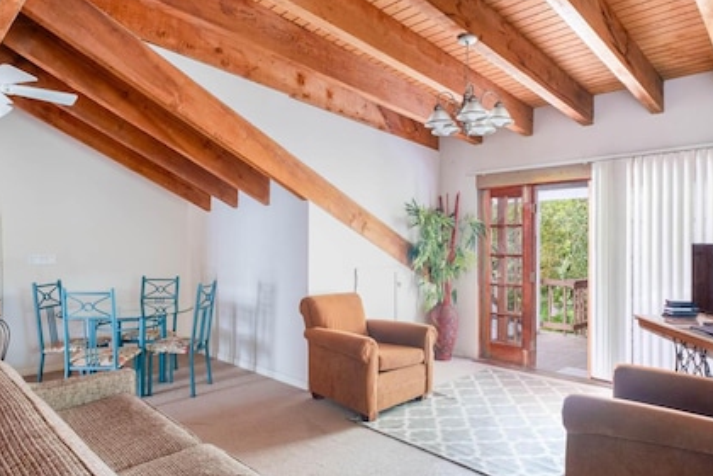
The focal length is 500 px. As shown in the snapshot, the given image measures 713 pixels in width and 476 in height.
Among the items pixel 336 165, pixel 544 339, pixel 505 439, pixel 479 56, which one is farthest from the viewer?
pixel 544 339

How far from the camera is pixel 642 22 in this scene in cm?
335

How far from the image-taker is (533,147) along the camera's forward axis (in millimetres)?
5264

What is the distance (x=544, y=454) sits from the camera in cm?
309

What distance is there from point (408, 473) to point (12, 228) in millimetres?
4662

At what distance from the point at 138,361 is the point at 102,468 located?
429cm

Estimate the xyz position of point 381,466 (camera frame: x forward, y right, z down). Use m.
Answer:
(2.97, 0.15, 1.39)

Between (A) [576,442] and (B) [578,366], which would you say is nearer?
(A) [576,442]

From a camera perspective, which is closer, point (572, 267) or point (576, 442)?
point (576, 442)

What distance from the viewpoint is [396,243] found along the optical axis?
18.0ft

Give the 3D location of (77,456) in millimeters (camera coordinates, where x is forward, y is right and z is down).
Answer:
(1255, -704, 553)

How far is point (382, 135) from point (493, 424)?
3.18 meters

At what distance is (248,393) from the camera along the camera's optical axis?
4.52 metres

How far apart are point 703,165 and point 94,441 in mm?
4729

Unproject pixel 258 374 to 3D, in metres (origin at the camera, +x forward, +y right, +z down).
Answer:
(5.19, -1.02, 1.44)

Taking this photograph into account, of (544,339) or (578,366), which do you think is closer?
(578,366)

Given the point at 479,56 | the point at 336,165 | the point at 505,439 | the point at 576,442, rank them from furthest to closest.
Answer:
1. the point at 336,165
2. the point at 479,56
3. the point at 505,439
4. the point at 576,442

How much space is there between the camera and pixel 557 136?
199 inches

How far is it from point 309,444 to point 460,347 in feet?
9.97

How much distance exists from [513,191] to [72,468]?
5.13 meters

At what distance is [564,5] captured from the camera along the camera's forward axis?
2580mm

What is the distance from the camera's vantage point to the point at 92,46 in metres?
3.20

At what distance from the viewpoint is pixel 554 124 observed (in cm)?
510
